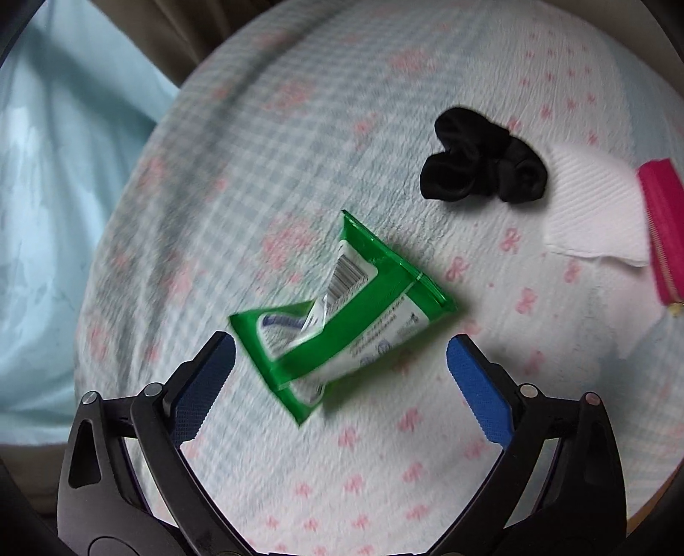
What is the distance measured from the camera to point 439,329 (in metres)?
0.136

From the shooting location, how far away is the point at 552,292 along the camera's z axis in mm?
117

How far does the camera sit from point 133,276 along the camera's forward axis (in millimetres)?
204

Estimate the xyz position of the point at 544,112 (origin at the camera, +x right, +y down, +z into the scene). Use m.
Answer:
(0.160, -0.119, 0.136)

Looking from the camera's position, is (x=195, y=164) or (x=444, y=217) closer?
(x=444, y=217)

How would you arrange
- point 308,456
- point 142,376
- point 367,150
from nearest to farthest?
point 308,456 < point 367,150 < point 142,376

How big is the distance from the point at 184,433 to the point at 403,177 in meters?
0.176

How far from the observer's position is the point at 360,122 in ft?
0.603

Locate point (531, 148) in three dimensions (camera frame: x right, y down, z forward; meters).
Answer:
(0.115, -0.069, 0.118)

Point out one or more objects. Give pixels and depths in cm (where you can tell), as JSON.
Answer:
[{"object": "green wipes pack", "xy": [342, 312], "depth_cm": 11.3}, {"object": "black scrunchie", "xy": [483, 173], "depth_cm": 12.5}, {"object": "light blue drape", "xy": [51, 192]}]

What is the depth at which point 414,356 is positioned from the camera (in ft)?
0.447

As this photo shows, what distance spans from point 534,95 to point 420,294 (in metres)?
0.199

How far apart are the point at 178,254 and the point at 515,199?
0.859 feet

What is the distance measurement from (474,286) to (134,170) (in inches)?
13.10

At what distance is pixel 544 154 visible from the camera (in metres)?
0.132

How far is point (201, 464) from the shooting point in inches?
6.20

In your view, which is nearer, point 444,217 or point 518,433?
point 518,433

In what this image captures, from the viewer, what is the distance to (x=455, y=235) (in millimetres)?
145
